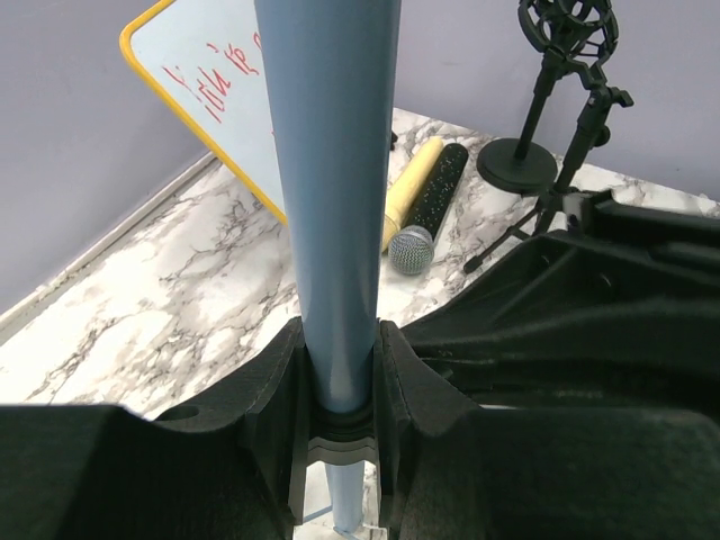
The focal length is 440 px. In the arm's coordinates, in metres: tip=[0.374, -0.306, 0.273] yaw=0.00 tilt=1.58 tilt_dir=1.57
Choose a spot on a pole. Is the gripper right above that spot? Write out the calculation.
Pole: pixel (329, 50)
Going straight down, the gripper lands at: (347, 512)
Offset right in the image ≈ 0.000 m
Offset up in the image ≈ -0.022 m (as if seen from straight overhead; perspective puts the point's pixel above the landing spot)
Image right, in the arm's axes = (cos(yaw), sin(yaw)) = (cos(0.00), sin(0.00)) = (1.000, 0.000)
Image up, in the arm's axes = (-sin(yaw), cos(yaw)) = (0.000, 1.000)
Move = offset right × image right + offset up × image up = 0.000 × (1.000, 0.000) + (-0.022) × (0.000, 1.000) = (0.000, -0.022) m
New position = tip + move = (0.374, -0.306) + (0.000, -0.022) = (0.374, -0.328) m
Distance to move = √(0.000² + (-0.022)²) = 0.022 m
Lined up (within 0.02 m)? 0.022 ≥ 0.02, so no
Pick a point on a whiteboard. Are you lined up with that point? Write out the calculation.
Whiteboard: pixel (194, 50)
Going straight down, the gripper lands at: (347, 512)
Offset right in the image ≈ -0.144 m
Offset up in the image ≈ 0.324 m
Image right, in the arm's axes = (cos(yaw), sin(yaw)) = (cos(0.00), sin(0.00)) = (1.000, 0.000)
Image up, in the arm's axes = (-sin(yaw), cos(yaw)) = (0.000, 1.000)
Move = offset right × image right + offset up × image up = -0.144 × (1.000, 0.000) + 0.324 × (0.000, 1.000) = (-0.144, 0.324) m
New position = tip + move = (0.374, -0.306) + (-0.144, 0.324) = (0.230, 0.018) m
Distance to move = √((-0.144)² + 0.324²) = 0.355 m
Lined up (within 0.02 m)? 0.355 ≥ 0.02, so no
